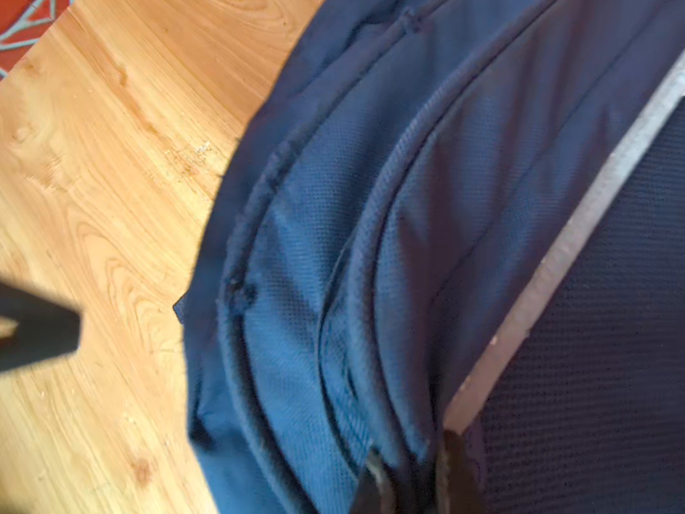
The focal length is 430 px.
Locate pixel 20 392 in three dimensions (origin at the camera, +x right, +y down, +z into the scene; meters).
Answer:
(-0.216, 0.084, 0.353)

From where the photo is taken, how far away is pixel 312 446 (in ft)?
0.369

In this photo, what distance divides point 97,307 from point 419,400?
30.8 centimetres

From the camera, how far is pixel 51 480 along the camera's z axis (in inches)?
12.94

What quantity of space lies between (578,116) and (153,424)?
0.973 feet

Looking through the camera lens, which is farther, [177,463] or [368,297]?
[177,463]

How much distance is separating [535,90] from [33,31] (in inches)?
20.55

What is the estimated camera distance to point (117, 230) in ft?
1.145

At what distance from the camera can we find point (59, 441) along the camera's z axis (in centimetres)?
33.2

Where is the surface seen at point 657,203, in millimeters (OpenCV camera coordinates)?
(112, -17, 135)

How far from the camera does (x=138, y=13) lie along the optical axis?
386mm

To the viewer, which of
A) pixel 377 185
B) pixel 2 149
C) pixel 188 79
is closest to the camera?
pixel 377 185

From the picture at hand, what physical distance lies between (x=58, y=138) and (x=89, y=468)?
9.42 inches

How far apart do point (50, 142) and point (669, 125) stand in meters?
0.441

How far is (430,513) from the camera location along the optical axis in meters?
0.086

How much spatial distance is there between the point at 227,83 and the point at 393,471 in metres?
0.312

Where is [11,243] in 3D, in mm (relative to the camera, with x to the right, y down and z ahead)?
(-251, -13, 386)

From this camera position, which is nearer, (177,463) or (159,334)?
(177,463)

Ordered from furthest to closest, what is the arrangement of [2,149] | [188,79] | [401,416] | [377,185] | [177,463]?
1. [2,149]
2. [188,79]
3. [177,463]
4. [377,185]
5. [401,416]

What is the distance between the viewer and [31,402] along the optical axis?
1.142ft

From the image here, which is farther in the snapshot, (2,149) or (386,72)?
(2,149)

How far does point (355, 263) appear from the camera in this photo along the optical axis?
0.354 ft

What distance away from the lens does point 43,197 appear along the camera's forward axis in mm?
384
